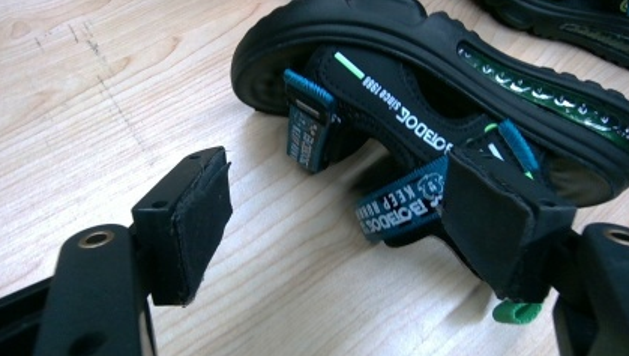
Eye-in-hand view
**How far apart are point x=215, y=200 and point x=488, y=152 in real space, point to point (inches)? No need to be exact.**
~4 inches

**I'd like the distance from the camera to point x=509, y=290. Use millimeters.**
~76 millimeters

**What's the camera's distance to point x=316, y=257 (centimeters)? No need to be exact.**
~16 centimeters

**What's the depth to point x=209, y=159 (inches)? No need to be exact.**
~4 inches

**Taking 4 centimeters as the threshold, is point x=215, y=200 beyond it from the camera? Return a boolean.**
true

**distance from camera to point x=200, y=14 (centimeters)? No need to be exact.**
~23 centimeters

